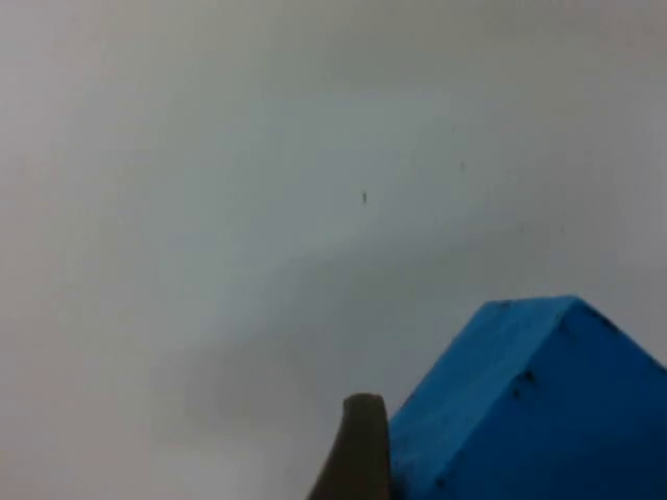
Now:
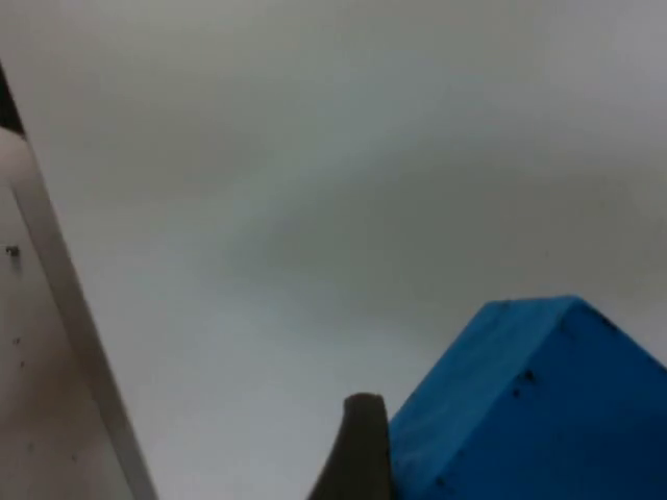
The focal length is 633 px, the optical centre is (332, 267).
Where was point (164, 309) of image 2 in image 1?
out of view
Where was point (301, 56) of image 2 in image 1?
out of view
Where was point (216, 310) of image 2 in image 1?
out of view
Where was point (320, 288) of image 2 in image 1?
out of view
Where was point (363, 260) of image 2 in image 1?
out of view
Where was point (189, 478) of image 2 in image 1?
out of view
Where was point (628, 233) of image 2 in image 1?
out of view
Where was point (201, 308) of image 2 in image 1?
out of view
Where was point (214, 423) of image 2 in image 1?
out of view
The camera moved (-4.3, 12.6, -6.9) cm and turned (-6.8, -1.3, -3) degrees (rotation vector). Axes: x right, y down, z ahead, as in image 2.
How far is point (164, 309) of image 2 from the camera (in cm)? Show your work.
Same point in image 1: out of view, so can't triangulate
Depth ~ 23.3 cm
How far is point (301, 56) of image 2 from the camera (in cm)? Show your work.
Same point in image 1: out of view, so can't triangulate
Depth ~ 22.9 cm
